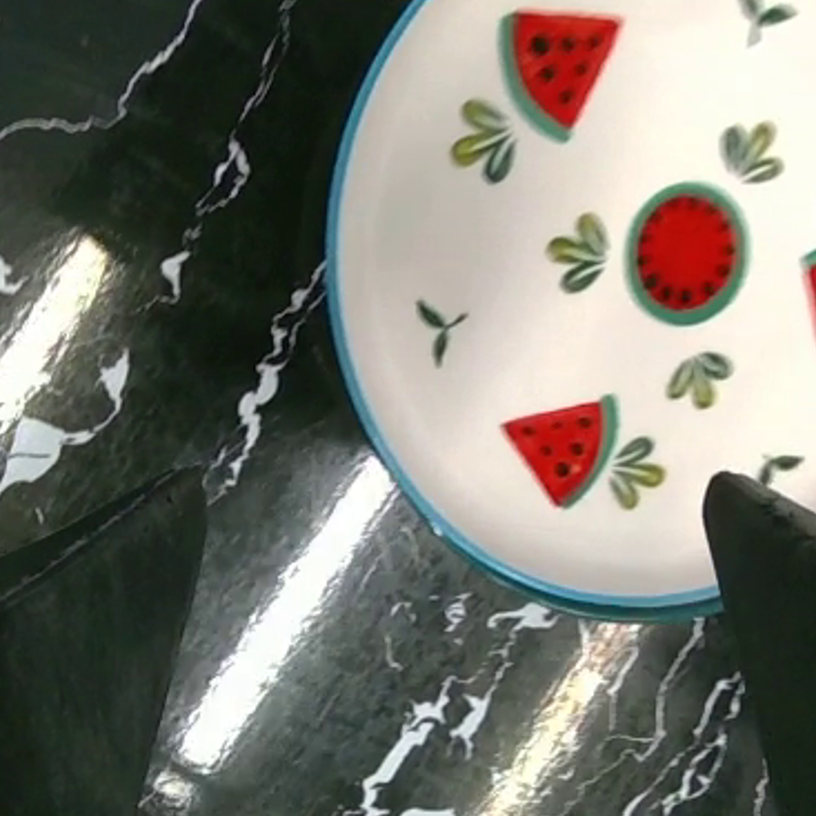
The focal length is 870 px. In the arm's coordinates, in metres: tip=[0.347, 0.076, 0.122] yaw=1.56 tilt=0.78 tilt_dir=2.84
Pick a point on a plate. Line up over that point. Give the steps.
Plate: pixel (654, 236)
Where the gripper would land: (381, 422)
Gap right in the picture ≈ 0.082 m
Gap up in the picture ≈ 0.050 m
Picture right, in the arm's axes = (cos(yaw), sin(yaw)) = (cos(1.56), sin(1.56)) = (0.011, 1.000)
Picture up, in the arm's axes = (-sin(yaw), cos(yaw)) = (-1.000, 0.011)
Move = gap right · picture right + gap up · picture up = 0.082 · (0.011, 1.000) + 0.050 · (-1.000, 0.011) = (-0.049, 0.083) m
Goal = tip + move = (0.347, 0.076) + (-0.049, 0.083) = (0.298, 0.159) m
Length of the move = √((-0.049)² + 0.083²) = 0.096 m
Lined up before the move (within 0.02 m)? 0.096 ≥ 0.02, so no
